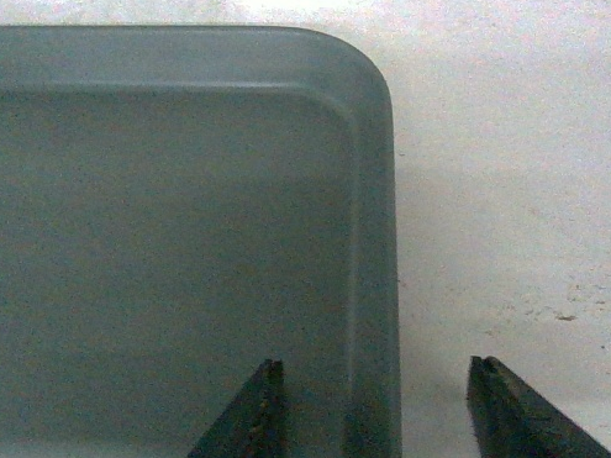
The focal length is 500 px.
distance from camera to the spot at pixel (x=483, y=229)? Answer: approx. 13 cm
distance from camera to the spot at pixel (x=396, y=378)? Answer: approx. 9 cm
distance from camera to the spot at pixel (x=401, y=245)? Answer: approx. 12 cm
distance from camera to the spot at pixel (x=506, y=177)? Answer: approx. 13 cm
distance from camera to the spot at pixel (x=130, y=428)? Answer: approx. 10 cm
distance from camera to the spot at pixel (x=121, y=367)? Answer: approx. 11 cm
